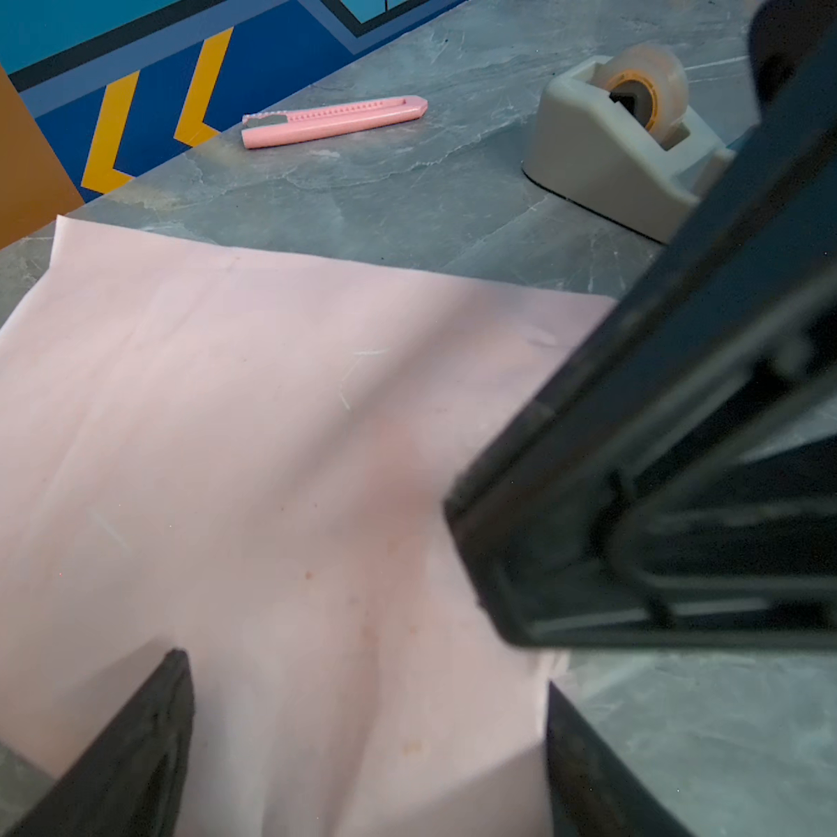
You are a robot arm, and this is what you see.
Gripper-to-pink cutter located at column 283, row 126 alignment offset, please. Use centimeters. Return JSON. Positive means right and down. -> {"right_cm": -4.4, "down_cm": -10.8}
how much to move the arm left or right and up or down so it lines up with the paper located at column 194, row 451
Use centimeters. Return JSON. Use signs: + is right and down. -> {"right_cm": -4.0, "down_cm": -2.1}
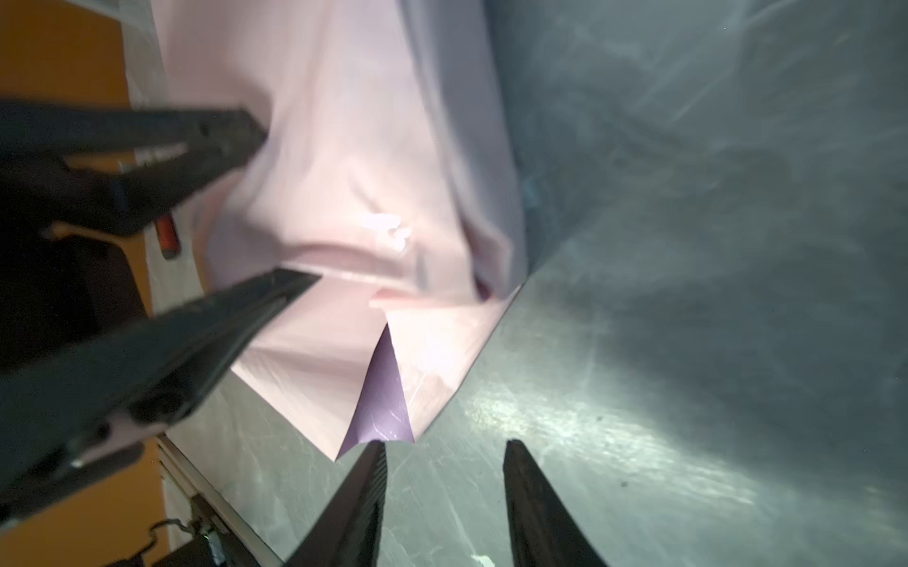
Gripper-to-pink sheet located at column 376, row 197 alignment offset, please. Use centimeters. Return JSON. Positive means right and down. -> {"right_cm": -1.4, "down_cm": -6.9}
